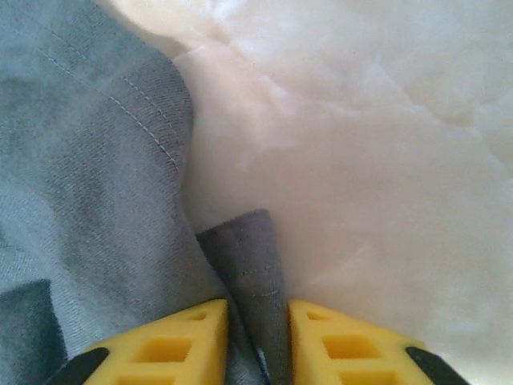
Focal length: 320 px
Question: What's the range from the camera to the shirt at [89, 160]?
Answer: The shirt at [89, 160] sits about 9.2 centimetres away.

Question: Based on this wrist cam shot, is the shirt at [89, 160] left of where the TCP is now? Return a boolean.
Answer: true

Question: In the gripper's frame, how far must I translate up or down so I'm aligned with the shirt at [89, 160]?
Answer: Move the gripper 4.2 centimetres up.

